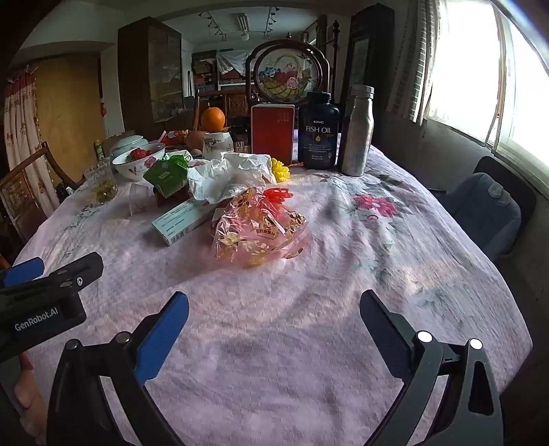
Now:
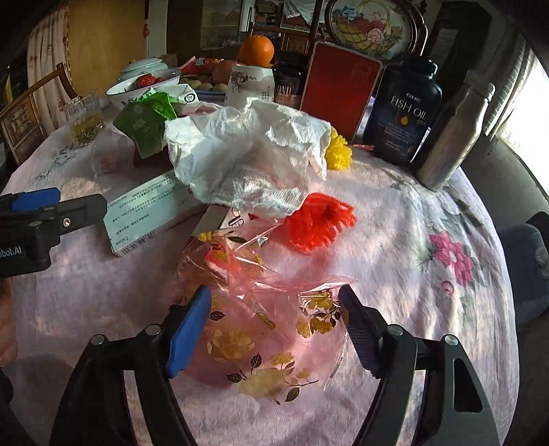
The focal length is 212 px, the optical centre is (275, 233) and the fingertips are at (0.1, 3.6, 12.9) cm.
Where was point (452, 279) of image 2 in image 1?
[375, 213]
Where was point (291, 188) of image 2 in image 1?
[257, 187]
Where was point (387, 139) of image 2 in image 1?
[312, 155]
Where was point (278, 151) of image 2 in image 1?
[246, 173]
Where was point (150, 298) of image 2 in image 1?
[194, 258]
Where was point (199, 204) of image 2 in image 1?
[211, 209]
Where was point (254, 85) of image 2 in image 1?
[220, 145]
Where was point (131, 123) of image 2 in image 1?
[158, 175]
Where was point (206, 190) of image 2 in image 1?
[215, 200]
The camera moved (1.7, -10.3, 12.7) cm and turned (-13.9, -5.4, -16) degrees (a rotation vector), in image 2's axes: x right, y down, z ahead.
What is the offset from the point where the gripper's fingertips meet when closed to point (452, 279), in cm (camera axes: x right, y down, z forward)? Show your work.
Same point in image 1: (375, 213)
Lens distortion: too large to triangulate
Depth by eye ≈ 16.6 cm
Right of the camera ≈ 19.2 cm
Down from the camera ≈ 4.9 cm
From the fingertips = (right, down, depth) − fingertips = (19.2, 4.9, 16.6) − (0.1, 3.6, 12.9) = (19.1, 1.3, 3.7) cm
If I closed now, would that point be between the fingertips? no
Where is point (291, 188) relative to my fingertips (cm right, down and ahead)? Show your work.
Same point in image 1: (257, 187)
Lens distortion: small
With the camera's turn undone = (257, 187) rotated by (13.9, 5.4, 16) degrees = (298, 129)
Disparity in y = 129 − 188 = -59 px
Pixels from centre = 129 − 233 = -104 px
Depth = (focal length × move down − pixels from centre × move ahead) ÷ disparity = (212 × (-10.3) − (-104) × 12.7) ÷ (-59) = (-2183.6 − (-1320.8)) ÷ (-59) = -862.8 ÷ (-59) = 14.6 cm
Right of the camera = (x − centre x) × depth ÷ focal length = (291 − 275) × 14.6 ÷ 212 = 1.1 cm
Down from the camera = (y − centre y) × depth ÷ focal length = (188 − 233) × 14.6 ÷ 212 = -3.1 cm
From the fingertips = (right, down, depth) − fingertips = (1.1, -3.1, 14.6) − (0.1, 3.6, 12.9) = (1.0, -6.7, 1.7) cm
If I closed now, would that point be between the fingertips? no
